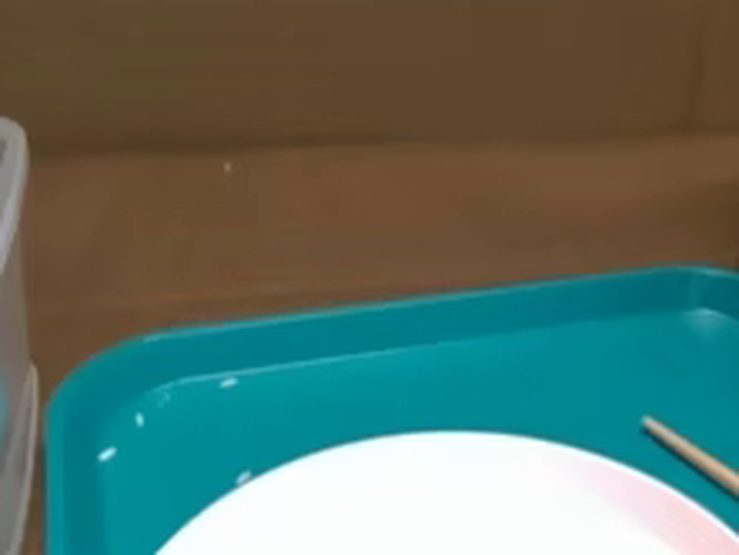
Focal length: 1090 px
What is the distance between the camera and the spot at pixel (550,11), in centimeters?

It's roughly 60.3 centimeters from the lens.

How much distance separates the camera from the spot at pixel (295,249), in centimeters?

About 51.8 centimeters.

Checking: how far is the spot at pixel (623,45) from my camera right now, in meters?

Somewhere near 0.619 meters.

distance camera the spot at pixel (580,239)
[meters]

About 0.532 meters.

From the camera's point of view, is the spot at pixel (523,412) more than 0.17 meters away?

Yep.

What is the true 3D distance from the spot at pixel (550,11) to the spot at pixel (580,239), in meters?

About 0.149 meters apart.

